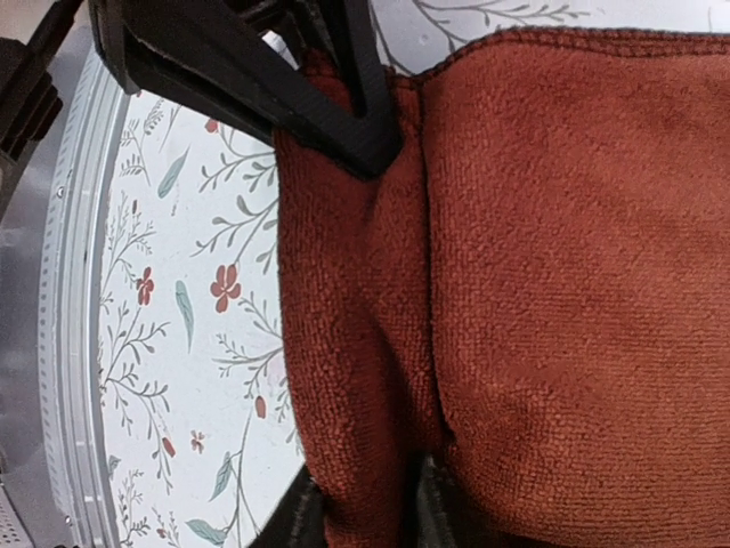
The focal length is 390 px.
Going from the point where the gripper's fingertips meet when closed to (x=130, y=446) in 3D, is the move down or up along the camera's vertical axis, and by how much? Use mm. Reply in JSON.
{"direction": "down", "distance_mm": 44}

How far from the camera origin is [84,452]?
0.202 m

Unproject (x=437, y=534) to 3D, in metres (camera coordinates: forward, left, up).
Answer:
(0.065, -0.014, -0.053)

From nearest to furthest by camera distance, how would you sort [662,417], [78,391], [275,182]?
[662,417] → [275,182] → [78,391]

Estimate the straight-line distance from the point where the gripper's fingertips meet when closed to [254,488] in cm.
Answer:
6.5

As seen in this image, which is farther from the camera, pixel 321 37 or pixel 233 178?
pixel 233 178

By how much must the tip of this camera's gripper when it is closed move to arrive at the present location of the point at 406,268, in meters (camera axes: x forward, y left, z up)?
(0.003, -0.009, 0.053)

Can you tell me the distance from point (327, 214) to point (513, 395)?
61 millimetres

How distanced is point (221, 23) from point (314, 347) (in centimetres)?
7.4

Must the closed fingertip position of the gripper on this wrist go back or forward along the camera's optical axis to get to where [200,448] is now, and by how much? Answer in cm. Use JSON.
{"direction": "forward", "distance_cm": 5.1}

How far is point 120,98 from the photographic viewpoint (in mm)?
223

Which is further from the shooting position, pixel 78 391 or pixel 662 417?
pixel 78 391

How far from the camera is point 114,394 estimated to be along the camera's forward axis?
18.2cm

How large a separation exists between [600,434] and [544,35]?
0.102 metres

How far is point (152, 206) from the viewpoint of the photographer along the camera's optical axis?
17.8 cm

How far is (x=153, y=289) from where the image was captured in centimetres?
16.9

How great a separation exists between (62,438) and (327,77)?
0.323 meters

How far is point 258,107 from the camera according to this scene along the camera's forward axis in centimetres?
8.5

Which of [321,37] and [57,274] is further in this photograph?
[57,274]

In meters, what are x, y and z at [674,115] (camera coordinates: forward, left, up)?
(0.070, -0.077, 0.039)

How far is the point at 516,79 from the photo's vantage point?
87 mm

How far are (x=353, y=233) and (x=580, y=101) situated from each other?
68 mm

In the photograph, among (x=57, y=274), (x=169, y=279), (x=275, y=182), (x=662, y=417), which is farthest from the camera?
(x=57, y=274)

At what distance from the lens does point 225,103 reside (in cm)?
9.4

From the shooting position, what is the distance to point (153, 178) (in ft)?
0.594

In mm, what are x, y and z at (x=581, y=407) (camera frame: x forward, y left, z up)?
(74, -47, -30)

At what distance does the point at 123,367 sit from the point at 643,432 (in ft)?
0.735
